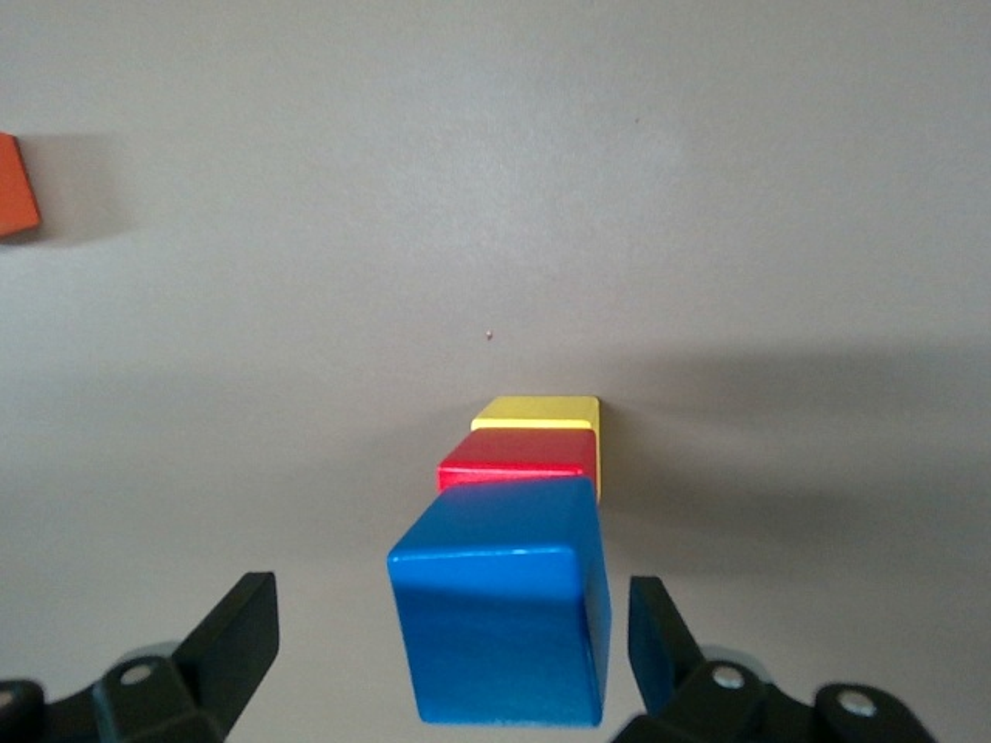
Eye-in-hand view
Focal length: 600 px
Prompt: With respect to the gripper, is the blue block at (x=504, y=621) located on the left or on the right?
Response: Right

